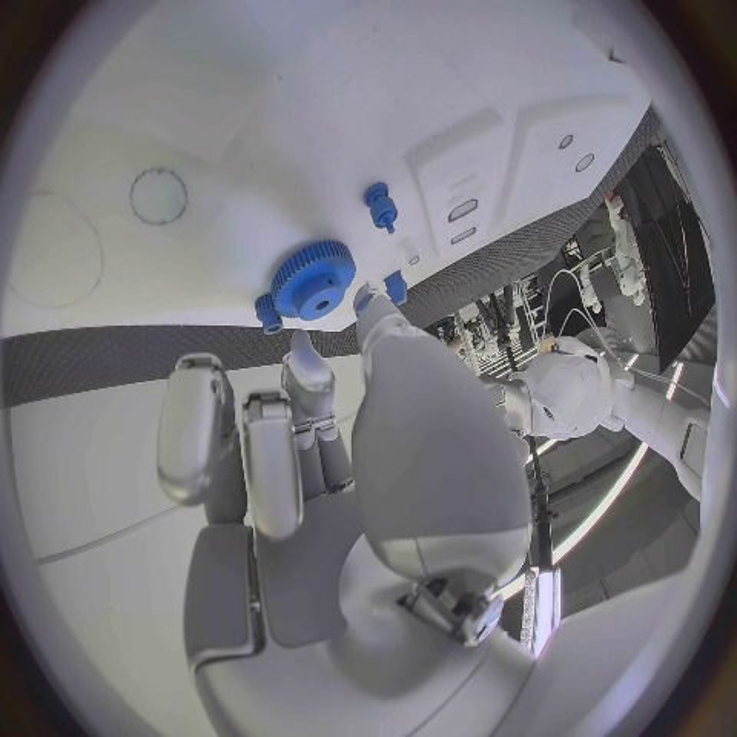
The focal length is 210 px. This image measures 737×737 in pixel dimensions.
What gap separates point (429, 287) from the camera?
0.303 m

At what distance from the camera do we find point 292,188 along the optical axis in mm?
77

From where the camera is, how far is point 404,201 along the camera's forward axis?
11.2 centimetres

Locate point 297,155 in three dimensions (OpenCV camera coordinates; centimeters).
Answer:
(-2.6, -6.8, 6.4)

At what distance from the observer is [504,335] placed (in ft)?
2.073

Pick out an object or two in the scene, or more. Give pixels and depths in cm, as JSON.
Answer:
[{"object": "blue gear", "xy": [313, 280], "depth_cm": 12.7}]

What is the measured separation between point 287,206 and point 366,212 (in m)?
0.048

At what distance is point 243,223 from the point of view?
0.263 feet

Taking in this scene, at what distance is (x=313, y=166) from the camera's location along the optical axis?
71 mm

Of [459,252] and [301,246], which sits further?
[459,252]

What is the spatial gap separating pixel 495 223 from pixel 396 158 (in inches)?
5.46

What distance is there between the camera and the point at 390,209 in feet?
0.313

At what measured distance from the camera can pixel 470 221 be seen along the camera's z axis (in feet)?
0.464

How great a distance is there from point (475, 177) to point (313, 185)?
9.7 cm

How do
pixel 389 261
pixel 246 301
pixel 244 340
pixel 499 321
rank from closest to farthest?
pixel 246 301
pixel 389 261
pixel 244 340
pixel 499 321

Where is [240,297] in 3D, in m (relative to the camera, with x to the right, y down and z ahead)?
(-0.088, -0.041, 0.130)

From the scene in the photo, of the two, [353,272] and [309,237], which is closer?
[309,237]

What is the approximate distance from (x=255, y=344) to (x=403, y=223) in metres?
0.205
